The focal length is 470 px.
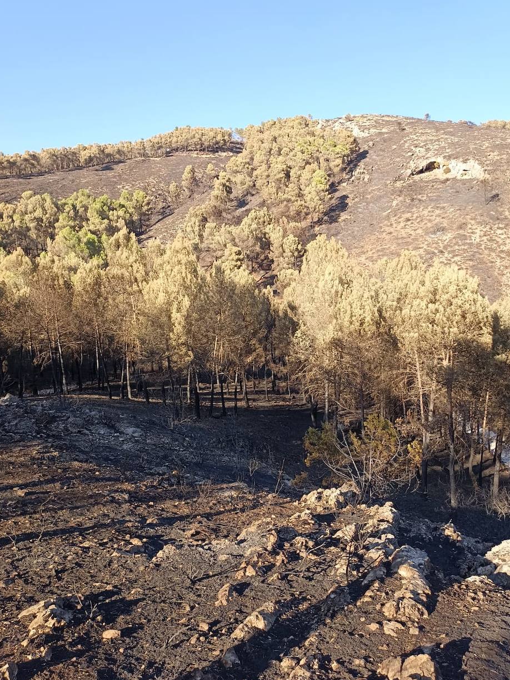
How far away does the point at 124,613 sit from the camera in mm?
6752

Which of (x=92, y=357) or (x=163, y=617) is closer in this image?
(x=163, y=617)

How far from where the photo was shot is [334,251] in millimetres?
55387

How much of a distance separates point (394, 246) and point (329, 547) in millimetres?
63425

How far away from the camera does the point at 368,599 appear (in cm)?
715

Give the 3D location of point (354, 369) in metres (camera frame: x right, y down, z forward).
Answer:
(5.38, 1.59, 25.54)

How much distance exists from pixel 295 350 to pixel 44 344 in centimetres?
1914

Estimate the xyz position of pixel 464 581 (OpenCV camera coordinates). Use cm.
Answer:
(358, 413, 802)

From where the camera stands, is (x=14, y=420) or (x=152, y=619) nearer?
(x=152, y=619)

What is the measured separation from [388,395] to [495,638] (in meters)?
21.4

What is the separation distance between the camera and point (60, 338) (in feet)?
112

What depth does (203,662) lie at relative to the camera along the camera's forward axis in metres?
5.68

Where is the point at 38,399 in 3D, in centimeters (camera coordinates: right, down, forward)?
(-1387, 379, 2981)

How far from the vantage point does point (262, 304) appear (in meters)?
43.8

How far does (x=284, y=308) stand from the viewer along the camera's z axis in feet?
152

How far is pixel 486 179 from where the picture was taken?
7687 cm

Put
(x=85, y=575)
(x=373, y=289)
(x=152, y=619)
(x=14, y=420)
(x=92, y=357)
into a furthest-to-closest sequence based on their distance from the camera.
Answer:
1. (x=92, y=357)
2. (x=373, y=289)
3. (x=14, y=420)
4. (x=85, y=575)
5. (x=152, y=619)

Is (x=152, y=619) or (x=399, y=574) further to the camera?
(x=399, y=574)

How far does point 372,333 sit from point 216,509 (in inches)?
635

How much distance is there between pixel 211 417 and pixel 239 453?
11.4m

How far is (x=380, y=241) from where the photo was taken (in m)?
70.8

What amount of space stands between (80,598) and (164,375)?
28415 millimetres

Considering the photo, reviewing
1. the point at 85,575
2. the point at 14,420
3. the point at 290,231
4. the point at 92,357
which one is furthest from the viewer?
the point at 290,231
